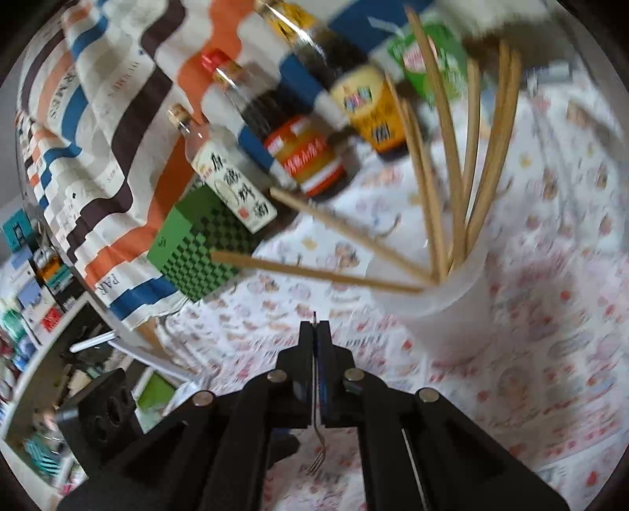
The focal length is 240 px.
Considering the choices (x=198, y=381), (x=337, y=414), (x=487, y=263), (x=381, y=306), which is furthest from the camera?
(x=198, y=381)

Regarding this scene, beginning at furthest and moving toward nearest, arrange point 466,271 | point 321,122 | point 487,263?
point 321,122 > point 487,263 > point 466,271

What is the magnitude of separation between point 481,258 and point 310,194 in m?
0.207

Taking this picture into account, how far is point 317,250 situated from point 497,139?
0.236 m

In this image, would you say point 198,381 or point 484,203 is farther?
point 198,381

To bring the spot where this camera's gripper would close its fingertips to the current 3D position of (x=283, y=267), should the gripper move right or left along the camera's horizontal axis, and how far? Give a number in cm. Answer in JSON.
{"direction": "left", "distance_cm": 2.0}

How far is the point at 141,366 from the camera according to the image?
1104mm

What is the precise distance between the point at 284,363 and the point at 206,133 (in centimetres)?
30.6

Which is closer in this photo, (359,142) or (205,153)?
(205,153)

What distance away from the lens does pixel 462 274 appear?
0.127 m

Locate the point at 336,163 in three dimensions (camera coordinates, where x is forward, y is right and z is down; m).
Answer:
(0.261, 0.027, -0.118)

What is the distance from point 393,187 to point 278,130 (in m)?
0.141

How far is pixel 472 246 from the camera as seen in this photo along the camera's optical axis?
0.120 m

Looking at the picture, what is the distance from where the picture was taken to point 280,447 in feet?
0.411

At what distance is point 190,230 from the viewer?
0.965 ft

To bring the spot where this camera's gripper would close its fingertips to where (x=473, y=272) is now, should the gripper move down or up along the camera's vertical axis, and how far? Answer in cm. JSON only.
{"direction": "up", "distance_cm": 3.2}

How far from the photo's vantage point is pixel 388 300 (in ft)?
0.532

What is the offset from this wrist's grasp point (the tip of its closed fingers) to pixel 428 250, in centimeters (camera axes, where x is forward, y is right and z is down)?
(5.8, 9.7, -4.9)

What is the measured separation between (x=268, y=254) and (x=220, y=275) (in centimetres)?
8.6

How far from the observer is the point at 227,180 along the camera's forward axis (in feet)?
0.959

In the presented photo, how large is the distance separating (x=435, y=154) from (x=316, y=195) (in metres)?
0.146

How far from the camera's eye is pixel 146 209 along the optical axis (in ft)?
1.262

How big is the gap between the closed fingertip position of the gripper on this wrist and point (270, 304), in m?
0.265

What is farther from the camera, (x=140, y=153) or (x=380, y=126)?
(x=140, y=153)

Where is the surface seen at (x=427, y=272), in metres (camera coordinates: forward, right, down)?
(0.181, 0.094, 0.006)

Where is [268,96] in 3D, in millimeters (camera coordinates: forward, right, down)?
(224, -51, -194)

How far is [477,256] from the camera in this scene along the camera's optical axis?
0.126 metres
